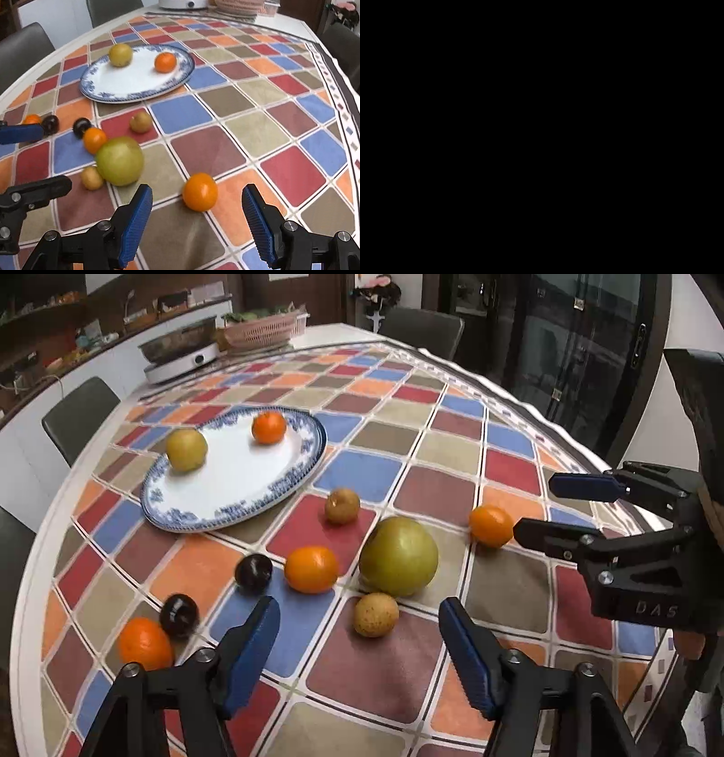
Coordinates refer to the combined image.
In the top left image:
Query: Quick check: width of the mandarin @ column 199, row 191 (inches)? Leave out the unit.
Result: 1.3
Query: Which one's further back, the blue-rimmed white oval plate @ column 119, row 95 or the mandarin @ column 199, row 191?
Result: blue-rimmed white oval plate
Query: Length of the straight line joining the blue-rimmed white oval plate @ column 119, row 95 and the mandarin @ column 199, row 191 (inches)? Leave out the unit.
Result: 7.9
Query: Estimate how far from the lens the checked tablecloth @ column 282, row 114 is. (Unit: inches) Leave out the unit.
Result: 10.8
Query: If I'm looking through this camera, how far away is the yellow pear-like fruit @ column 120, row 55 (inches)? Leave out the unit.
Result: 12.8
